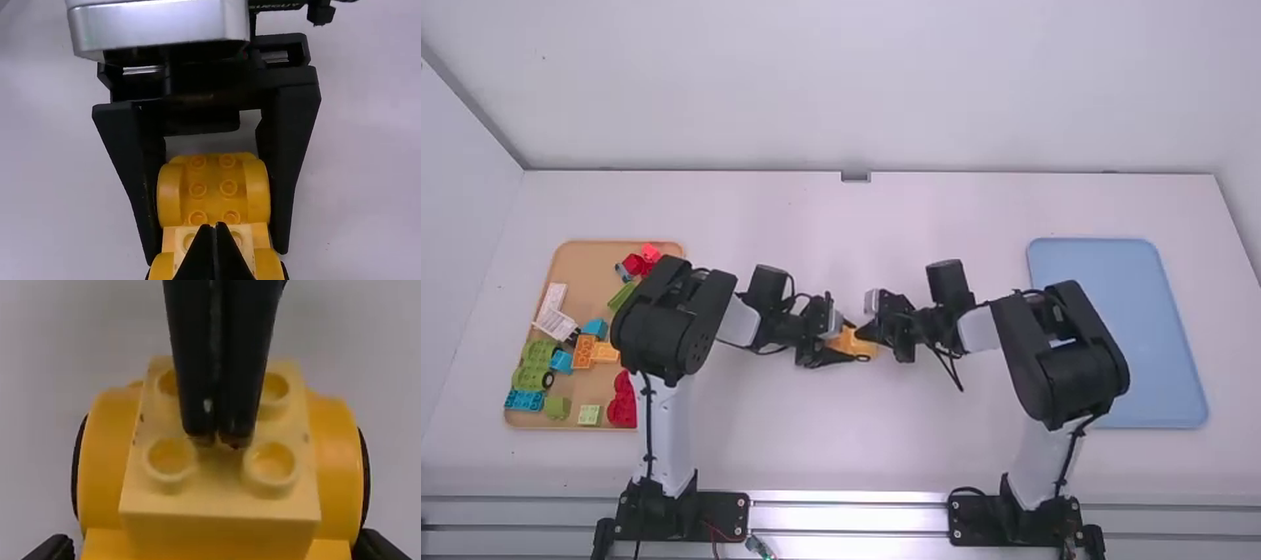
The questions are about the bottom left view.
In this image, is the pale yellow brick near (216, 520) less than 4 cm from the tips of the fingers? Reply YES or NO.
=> YES
